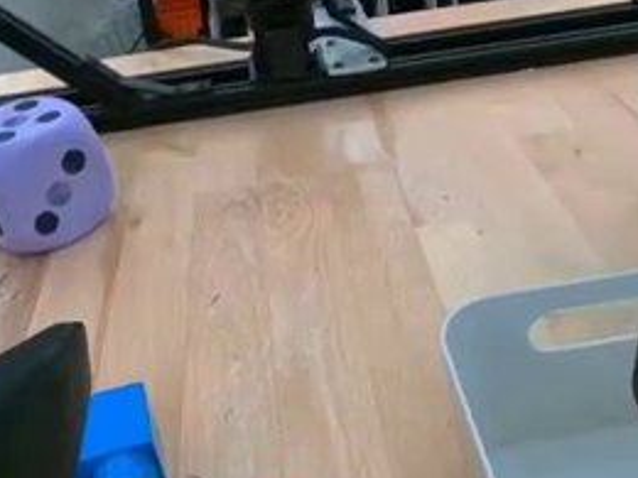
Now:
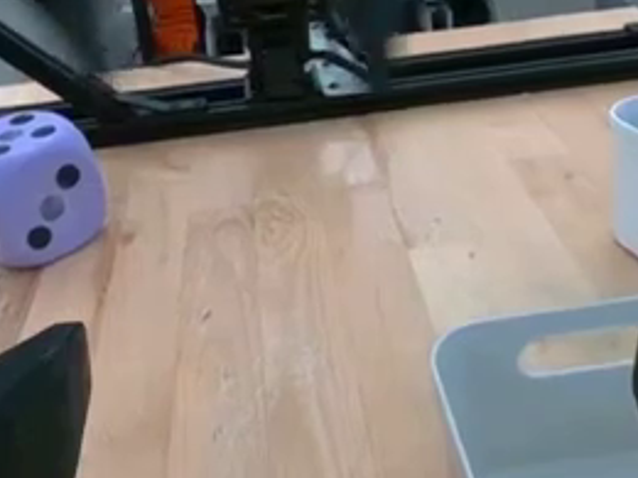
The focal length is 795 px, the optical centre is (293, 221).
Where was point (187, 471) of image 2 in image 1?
[199, 453]
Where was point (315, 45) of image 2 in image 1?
[319, 25]
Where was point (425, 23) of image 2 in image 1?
[430, 1]
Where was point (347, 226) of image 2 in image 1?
[354, 206]
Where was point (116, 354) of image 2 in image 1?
[126, 337]
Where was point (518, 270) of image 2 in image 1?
[528, 246]
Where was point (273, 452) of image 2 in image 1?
[284, 431]
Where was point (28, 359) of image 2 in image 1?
on the gripper
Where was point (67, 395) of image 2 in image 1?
on the gripper
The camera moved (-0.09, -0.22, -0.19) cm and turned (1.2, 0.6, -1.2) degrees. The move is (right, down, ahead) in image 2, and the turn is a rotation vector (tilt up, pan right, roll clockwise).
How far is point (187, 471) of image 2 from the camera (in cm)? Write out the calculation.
Match in image 1: (199, 453)
Lens distortion: small
Corrected for the turn = (199, 453) rotated by (-1.2, -0.6, 1.2) degrees = (185, 469)
Shift in x = 185 - 187 = -2 px, too small to triangulate
Depth ≈ 36.1 cm
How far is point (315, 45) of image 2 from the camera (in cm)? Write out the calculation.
Match in image 1: (319, 25)
Lens distortion: small
Corrected for the turn = (319, 25) rotated by (-1.2, -0.6, 1.2) degrees = (314, 43)
Shift in y = 43 - 45 = -2 px, too small to triangulate
Depth ≈ 68.3 cm
